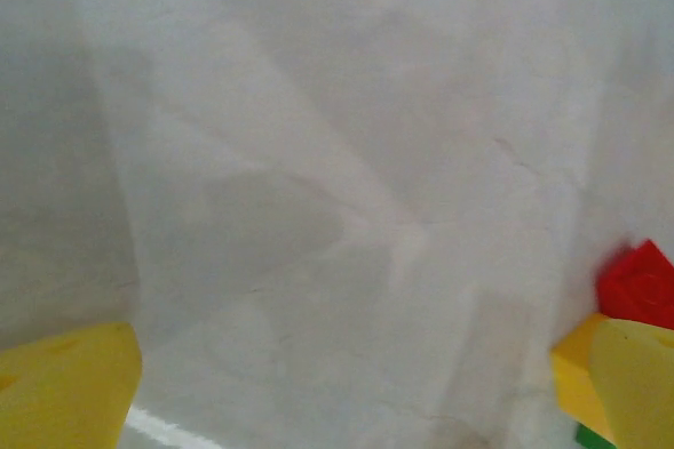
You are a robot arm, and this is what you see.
To get the yellow brick at pixel (578, 400) out of the picture by the shortest sideways route, do I slide it left or right? Right.
Would the centre of the photo get closer to the yellow brick at pixel (578, 400) if the yellow brick at pixel (578, 400) were nudged slightly rightward? No.
A scan reads the image's pixels row by row starting from the top. Which does it reach first, the yellow brick at pixel (578, 400) or the red block at pixel (642, 288)? The red block.
